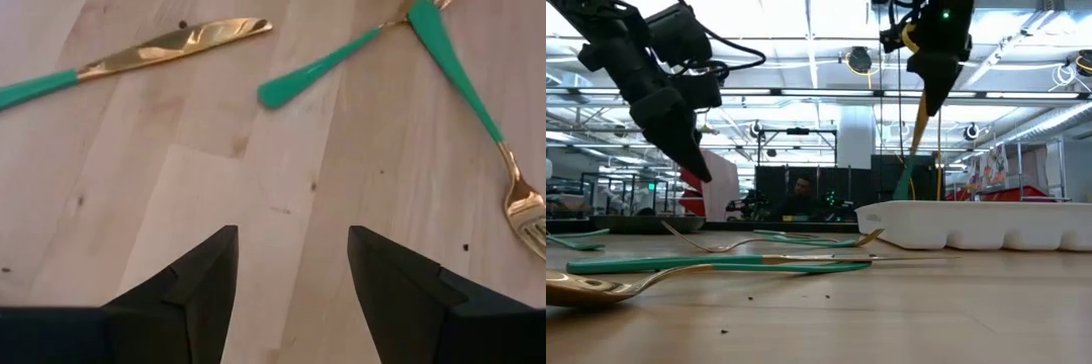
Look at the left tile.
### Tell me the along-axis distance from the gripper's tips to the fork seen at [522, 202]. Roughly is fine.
The fork seen at [522, 202] is 9 cm ahead.

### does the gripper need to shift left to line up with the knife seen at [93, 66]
Yes.

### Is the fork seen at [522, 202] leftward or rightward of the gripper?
Right!

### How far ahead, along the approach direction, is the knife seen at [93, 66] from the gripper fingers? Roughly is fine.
13 cm.

